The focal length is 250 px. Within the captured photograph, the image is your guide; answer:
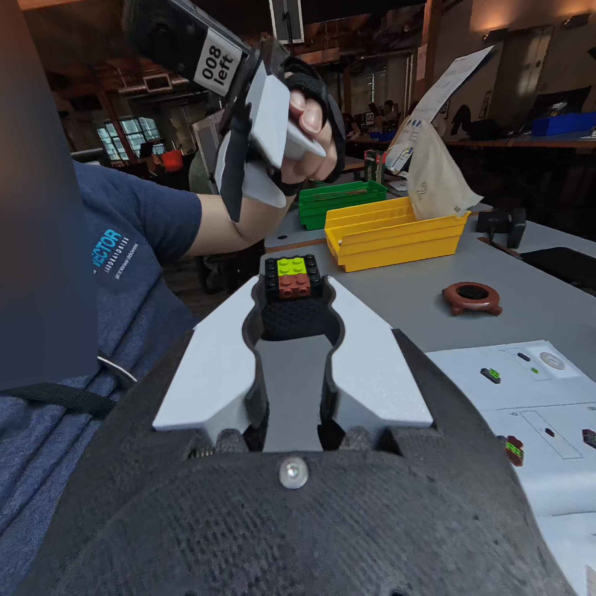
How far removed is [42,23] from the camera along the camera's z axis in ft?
11.323

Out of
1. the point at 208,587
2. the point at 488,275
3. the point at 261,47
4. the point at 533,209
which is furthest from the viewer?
the point at 533,209

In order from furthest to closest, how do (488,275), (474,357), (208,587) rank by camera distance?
1. (488,275)
2. (474,357)
3. (208,587)

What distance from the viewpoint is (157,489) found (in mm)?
48

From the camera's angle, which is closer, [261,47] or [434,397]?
[434,397]

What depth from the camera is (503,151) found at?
6.569 ft

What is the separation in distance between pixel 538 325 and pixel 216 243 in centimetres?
52.9

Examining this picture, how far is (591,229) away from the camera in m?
1.975

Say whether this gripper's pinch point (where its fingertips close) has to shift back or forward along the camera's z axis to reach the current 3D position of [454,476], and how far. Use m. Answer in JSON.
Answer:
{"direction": "back", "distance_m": 0.100}

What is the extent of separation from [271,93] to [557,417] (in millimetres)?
404

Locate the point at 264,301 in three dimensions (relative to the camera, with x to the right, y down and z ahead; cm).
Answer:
(-1.8, 0.2, 13.1)

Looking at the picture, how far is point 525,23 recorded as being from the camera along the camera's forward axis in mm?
4144

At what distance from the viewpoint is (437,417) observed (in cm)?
6.4

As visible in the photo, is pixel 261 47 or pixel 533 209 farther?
pixel 533 209

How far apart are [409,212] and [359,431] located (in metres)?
0.788

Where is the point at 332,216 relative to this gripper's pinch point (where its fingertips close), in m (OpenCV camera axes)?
(0.101, -0.222, 0.571)

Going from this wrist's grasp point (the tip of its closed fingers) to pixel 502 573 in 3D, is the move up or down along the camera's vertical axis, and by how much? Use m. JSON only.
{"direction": "down", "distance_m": 0.056}

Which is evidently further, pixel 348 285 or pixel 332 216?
pixel 332 216

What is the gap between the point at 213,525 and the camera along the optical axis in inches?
1.71

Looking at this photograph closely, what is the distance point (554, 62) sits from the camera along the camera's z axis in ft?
13.172

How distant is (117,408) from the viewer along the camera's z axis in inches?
2.60

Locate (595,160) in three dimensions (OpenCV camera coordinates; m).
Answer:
(1.731, -0.801, 1.455)

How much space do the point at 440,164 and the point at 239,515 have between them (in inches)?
26.70

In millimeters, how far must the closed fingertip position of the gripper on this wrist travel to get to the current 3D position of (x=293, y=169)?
135

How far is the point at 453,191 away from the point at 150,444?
64.0 centimetres

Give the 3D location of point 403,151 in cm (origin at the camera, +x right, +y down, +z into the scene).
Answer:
(45.1, -62.7, 107.1)
